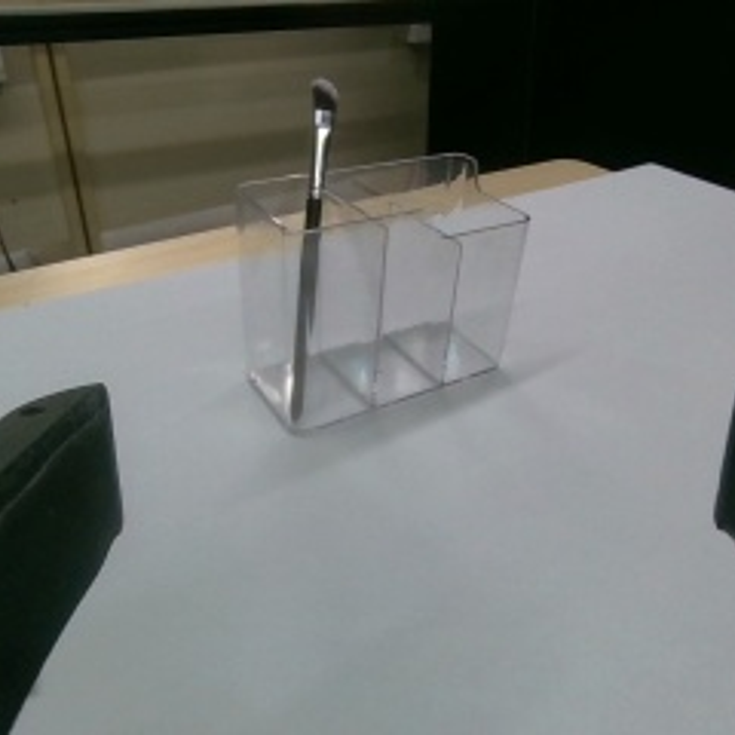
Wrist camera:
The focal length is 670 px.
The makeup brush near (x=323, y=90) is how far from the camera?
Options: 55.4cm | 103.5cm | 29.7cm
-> 29.7cm
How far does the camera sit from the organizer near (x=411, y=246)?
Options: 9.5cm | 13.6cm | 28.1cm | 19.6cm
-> 28.1cm
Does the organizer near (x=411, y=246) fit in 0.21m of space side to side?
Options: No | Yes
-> Yes
